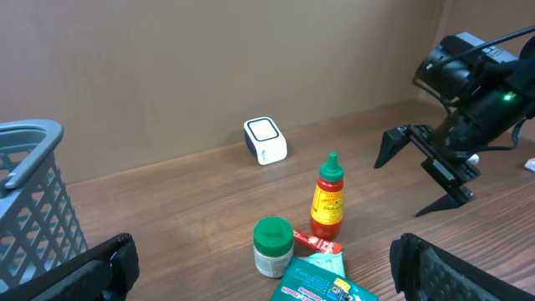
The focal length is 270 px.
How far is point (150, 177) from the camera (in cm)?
70.4
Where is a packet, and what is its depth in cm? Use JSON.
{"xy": [309, 283], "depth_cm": 39.4}
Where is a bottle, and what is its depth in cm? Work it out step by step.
Pixel: (328, 203)
Edges: (314, 194), (342, 197)
Apparent size = √((342 - 314)² + (197 - 194)²) = 28 px
Actual size ≈ 4.7 cm
Depth = focal length · actual size / apparent size = 270 · 4.7 / 28 = 45.3 cm
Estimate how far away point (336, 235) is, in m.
0.515
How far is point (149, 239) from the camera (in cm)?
53.3
